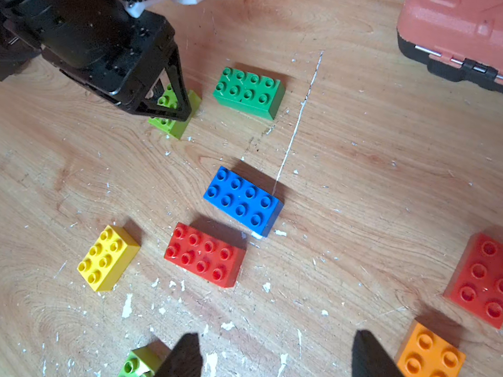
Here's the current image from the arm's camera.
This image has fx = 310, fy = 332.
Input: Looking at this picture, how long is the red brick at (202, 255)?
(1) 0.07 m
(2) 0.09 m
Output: 1
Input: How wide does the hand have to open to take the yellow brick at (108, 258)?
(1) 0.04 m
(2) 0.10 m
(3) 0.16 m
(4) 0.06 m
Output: 1
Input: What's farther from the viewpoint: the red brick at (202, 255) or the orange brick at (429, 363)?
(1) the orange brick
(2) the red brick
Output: 2
